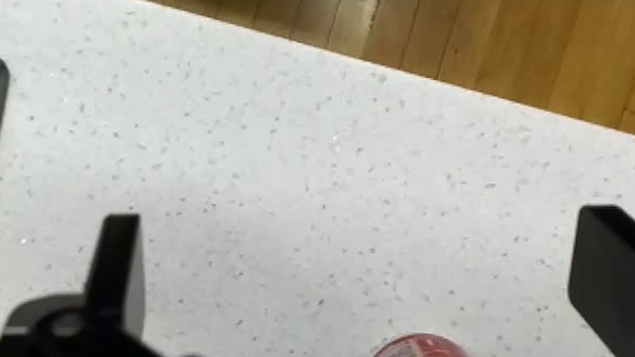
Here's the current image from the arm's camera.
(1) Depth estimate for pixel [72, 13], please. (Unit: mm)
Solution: 363
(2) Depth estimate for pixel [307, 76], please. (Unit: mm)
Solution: 383
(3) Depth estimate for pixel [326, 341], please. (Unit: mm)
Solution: 403
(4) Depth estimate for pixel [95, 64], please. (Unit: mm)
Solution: 368
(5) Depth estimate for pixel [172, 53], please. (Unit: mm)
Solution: 372
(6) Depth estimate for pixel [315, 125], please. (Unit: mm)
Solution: 387
